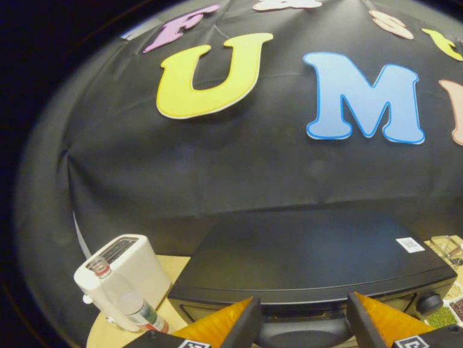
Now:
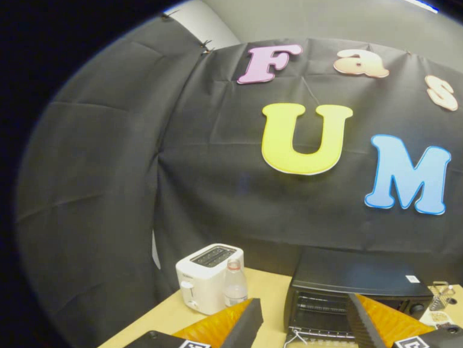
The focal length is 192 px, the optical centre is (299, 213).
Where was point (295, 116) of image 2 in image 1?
[198, 55]
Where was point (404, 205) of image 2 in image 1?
[368, 132]
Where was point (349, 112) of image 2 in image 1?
[268, 36]
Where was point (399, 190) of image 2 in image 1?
[356, 113]
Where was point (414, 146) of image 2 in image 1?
[366, 64]
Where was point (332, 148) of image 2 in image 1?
[245, 73]
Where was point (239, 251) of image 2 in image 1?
[142, 239]
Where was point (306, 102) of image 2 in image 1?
[214, 41]
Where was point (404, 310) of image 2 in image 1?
[408, 308]
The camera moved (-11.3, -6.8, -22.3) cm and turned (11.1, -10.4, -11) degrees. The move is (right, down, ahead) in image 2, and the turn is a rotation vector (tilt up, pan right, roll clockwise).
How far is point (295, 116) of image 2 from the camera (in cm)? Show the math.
In image 1: (198, 55)
Lens distortion: too large to triangulate
Depth ≈ 66.3 cm
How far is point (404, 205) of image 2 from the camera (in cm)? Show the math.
In image 1: (368, 132)
Lens distortion: too large to triangulate
Depth ≈ 65.1 cm
